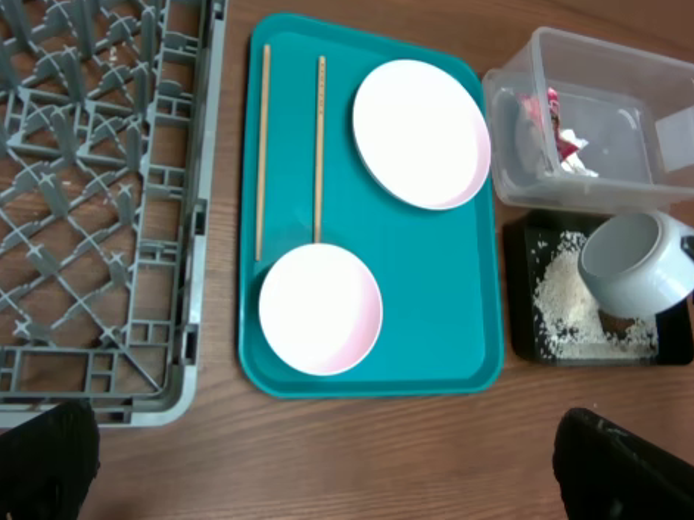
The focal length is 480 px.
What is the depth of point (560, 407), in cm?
57.5
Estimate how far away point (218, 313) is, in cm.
45.2
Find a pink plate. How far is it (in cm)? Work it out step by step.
Pixel: (321, 299)
Opposite edges: (321, 243), (321, 374)
Span in pixels = 374 - 243 = 131 px
True span: about 12.1 cm
Depth = focal length * true span / span in pixels = 480 * 12.1 / 131 = 44.3 cm
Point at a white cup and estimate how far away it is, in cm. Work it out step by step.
Pixel: (640, 274)
Opposite edges: (636, 214), (646, 315)
Span in pixels = sqrt((646 - 636)^2 + (315 - 214)^2) = 101 px
True span: about 10.3 cm
Depth = focal length * true span / span in pixels = 480 * 10.3 / 101 = 49.0 cm
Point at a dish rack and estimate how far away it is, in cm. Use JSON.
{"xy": [37, 93], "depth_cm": 41.4}
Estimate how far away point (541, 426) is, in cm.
55.9
